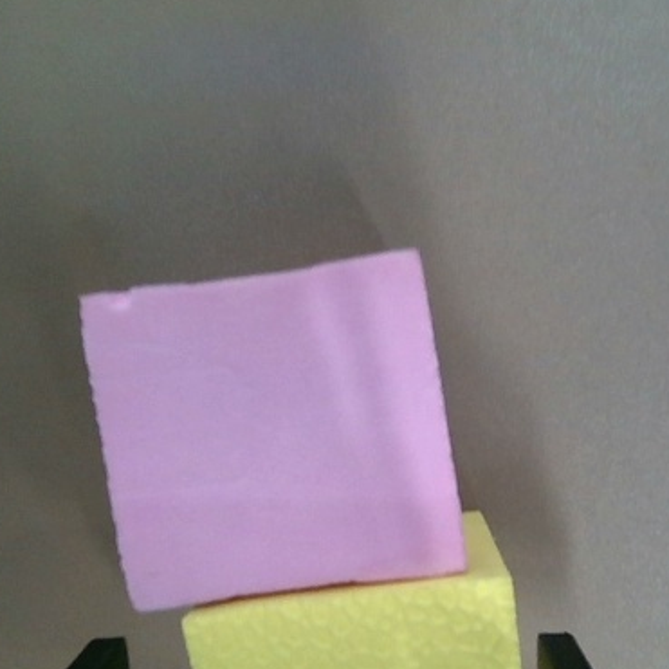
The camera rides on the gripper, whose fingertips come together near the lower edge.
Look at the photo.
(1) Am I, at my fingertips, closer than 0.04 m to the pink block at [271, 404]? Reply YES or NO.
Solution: NO
